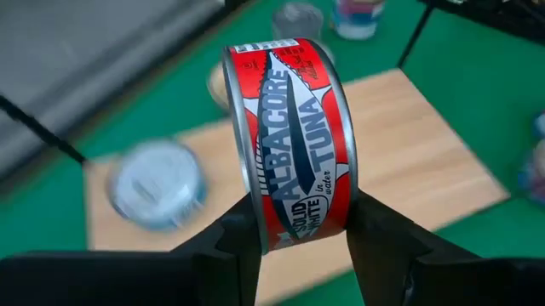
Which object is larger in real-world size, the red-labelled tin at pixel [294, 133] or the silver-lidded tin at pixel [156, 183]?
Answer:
silver-lidded tin
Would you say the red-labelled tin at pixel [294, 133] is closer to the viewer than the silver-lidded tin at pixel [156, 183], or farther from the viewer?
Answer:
closer
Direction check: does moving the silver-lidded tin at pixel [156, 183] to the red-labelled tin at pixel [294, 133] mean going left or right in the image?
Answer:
right
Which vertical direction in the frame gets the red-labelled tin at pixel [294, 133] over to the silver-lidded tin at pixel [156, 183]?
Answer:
down
